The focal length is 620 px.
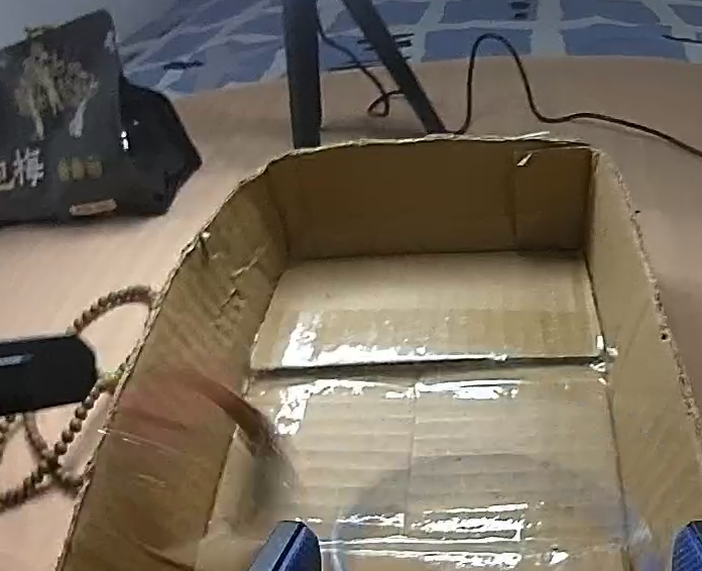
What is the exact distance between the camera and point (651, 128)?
0.381 m

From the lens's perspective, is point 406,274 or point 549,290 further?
point 406,274

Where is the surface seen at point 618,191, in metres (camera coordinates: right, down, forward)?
(0.103, -0.039, 0.227)

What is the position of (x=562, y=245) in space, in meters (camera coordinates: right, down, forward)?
(0.102, -0.021, 0.291)

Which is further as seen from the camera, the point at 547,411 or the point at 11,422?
the point at 11,422

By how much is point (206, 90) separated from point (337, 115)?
0.709 ft

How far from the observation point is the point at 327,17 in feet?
2.565

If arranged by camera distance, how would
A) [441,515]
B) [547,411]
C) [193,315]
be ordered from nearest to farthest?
[441,515] < [547,411] < [193,315]

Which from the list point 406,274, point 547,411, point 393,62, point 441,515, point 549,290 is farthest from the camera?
point 393,62

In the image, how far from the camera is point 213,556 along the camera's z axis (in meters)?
0.207

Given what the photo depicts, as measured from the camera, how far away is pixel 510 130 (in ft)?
1.362

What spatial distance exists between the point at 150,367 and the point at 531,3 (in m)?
0.685

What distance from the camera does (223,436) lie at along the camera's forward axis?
0.246 metres

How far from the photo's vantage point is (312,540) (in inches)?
4.32

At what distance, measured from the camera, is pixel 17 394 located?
0.453ft

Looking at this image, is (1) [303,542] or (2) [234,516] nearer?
(1) [303,542]

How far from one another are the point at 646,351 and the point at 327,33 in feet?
2.114

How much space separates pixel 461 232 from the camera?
11.92 inches

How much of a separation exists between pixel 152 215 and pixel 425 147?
0.743 ft

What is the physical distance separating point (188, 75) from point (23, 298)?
15.50 inches

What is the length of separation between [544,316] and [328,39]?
0.537m

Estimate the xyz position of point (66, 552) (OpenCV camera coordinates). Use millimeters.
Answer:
(-87, 72, 156)

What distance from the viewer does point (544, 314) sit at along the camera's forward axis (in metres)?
0.262
